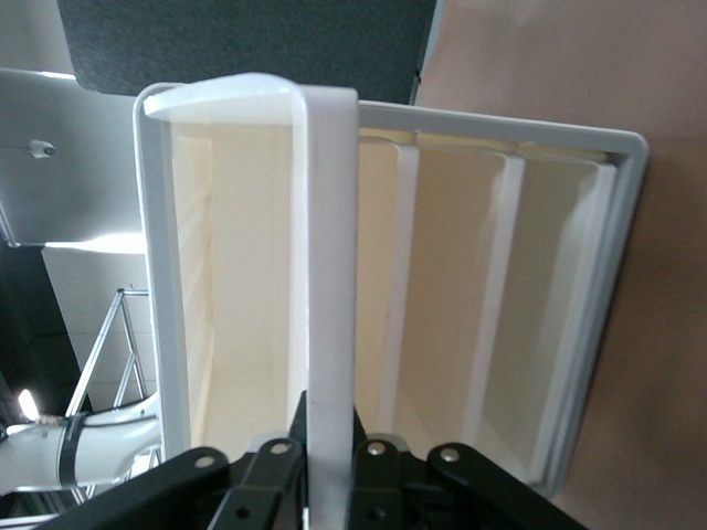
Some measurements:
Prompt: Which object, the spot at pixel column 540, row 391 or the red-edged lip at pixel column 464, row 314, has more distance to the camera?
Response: not in this picture

